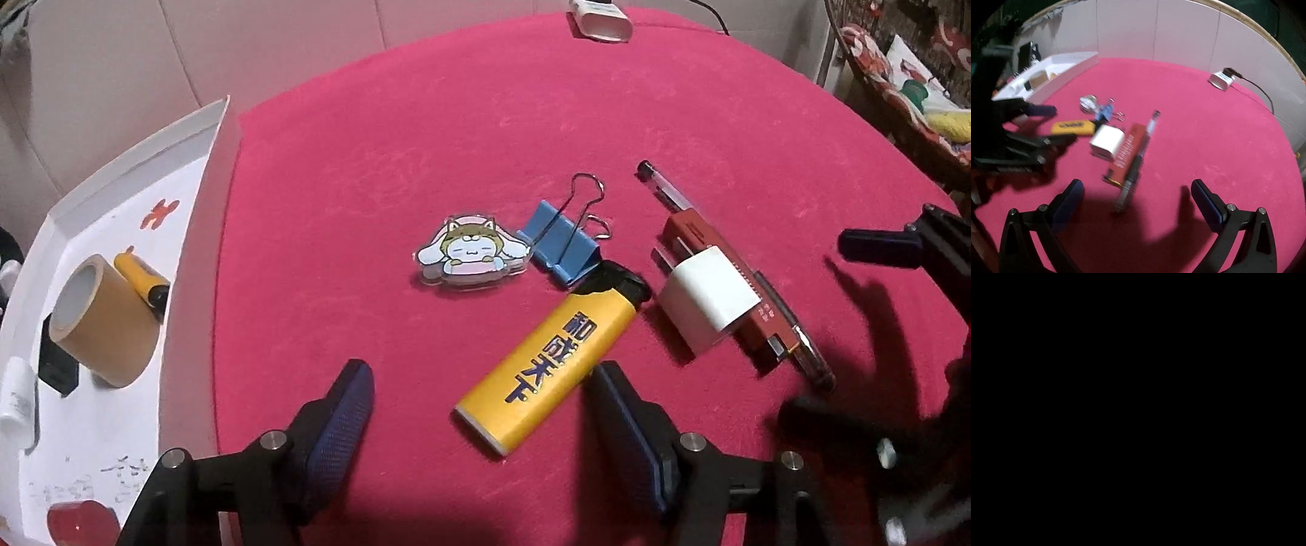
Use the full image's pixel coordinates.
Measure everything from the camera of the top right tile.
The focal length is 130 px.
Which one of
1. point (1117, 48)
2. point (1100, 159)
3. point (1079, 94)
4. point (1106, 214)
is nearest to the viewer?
point (1106, 214)

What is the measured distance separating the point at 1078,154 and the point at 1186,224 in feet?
0.453

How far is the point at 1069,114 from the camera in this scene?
18.5 cm

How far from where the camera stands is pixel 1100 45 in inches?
13.29

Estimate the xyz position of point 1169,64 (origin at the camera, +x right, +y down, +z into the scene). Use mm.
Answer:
(102, -239, 342)

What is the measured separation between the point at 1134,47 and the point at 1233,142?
0.385m

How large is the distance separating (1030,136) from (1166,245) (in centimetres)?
22.9

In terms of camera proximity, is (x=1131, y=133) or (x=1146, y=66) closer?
(x=1131, y=133)

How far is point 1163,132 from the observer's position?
0.543ft

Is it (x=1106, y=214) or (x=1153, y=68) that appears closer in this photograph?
(x=1106, y=214)

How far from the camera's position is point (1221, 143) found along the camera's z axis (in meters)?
0.155

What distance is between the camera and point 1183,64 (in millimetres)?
348

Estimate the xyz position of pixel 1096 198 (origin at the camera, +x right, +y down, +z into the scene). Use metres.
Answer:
(-0.039, 0.054, 0.111)

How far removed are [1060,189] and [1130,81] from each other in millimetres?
235

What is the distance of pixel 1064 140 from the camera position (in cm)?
12.9

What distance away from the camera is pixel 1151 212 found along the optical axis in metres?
0.105

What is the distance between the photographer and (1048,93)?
211mm

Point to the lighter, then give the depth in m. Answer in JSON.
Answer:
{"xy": [1072, 128], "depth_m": 0.150}
